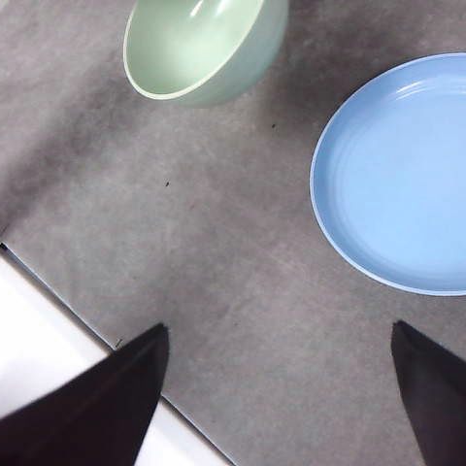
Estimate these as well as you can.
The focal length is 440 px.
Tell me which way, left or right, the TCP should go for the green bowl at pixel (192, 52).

Left, judging by the image.

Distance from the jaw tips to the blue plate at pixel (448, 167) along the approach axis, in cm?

That'd be 24.0cm.

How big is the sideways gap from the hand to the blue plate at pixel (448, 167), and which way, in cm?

My estimate is 13.4cm right.

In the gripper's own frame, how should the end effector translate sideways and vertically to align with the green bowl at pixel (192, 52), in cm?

Shift 7.5cm left and 7.9cm up.

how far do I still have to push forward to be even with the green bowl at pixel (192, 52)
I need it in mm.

304mm more.

